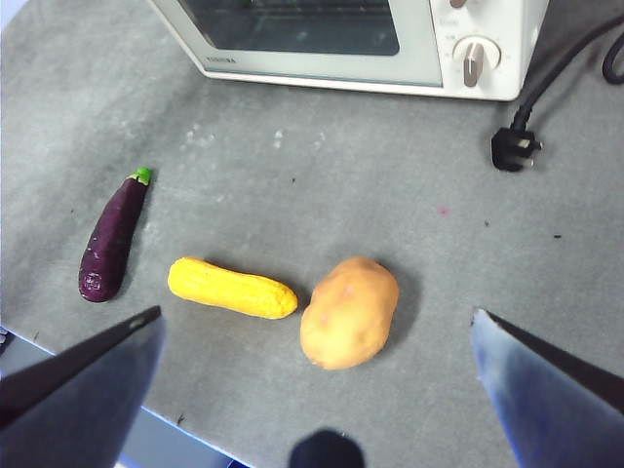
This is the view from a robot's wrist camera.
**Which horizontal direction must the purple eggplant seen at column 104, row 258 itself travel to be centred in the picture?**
Right.

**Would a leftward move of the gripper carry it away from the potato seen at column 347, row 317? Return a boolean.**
True

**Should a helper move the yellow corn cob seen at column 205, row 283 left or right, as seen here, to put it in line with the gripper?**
Right.

